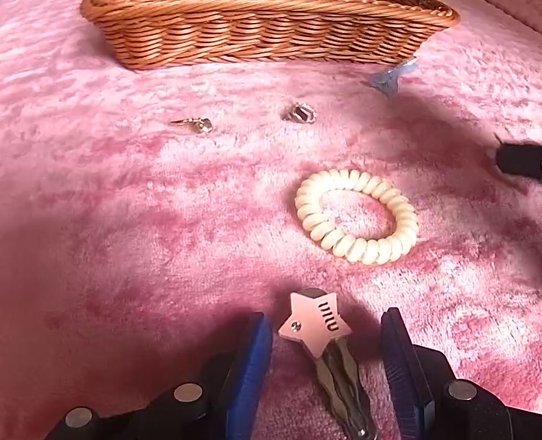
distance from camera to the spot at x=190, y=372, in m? 0.112 m
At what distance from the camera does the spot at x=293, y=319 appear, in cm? 11.9 cm
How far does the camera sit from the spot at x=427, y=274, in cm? 14.3 cm
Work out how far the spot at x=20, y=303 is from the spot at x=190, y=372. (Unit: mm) 77 mm
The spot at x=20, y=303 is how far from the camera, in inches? 4.8 in
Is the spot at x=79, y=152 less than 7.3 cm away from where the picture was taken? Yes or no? No
